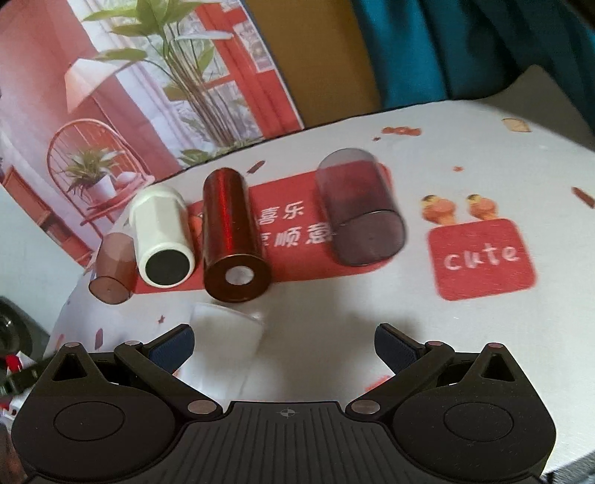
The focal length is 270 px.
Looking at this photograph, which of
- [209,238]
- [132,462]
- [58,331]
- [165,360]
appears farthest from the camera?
[58,331]

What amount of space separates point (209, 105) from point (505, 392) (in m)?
0.79

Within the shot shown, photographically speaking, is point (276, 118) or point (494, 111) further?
point (276, 118)

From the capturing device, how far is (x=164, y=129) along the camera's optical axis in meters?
0.69

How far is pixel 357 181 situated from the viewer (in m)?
0.22

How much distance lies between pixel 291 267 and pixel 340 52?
1.386 ft

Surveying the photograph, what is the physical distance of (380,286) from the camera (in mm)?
222

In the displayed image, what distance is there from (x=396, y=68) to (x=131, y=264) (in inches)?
20.75

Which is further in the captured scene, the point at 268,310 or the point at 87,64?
the point at 87,64

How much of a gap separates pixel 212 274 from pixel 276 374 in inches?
4.03

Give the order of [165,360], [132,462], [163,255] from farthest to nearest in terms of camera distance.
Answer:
[163,255], [165,360], [132,462]

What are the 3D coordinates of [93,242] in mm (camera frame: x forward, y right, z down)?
(1037, -859, -78)

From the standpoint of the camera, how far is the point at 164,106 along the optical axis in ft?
2.09

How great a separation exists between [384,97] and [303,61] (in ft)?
0.68

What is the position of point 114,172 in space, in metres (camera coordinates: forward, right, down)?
(0.786, -0.577, -0.298)

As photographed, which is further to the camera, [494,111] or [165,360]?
[494,111]

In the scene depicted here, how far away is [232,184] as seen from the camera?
1.065 ft

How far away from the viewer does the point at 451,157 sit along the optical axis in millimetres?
278

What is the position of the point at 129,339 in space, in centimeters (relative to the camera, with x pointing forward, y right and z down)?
(30.9, -19.9, 10.2)

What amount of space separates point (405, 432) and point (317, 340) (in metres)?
0.17

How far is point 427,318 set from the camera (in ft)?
0.61

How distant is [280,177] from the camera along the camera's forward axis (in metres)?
0.39

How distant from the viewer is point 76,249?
105.7 centimetres
